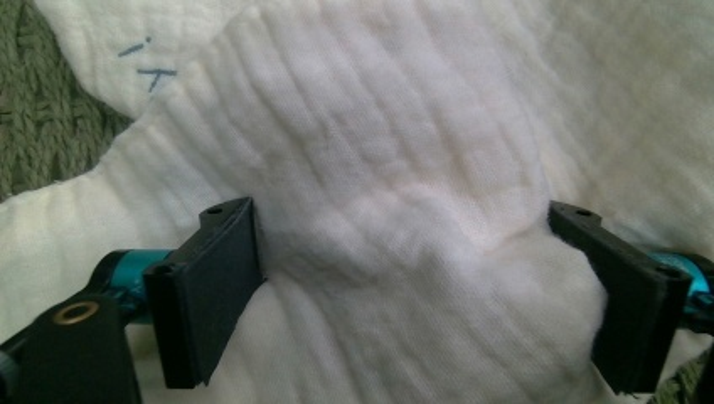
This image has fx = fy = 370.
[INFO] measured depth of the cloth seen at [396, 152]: 9 centimeters.
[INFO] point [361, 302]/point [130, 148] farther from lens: Point [130, 148].
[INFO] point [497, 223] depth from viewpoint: 9 centimeters.
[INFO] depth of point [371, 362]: 8 centimeters.
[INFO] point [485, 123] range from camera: 10 centimeters.
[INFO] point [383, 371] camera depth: 8 centimeters.
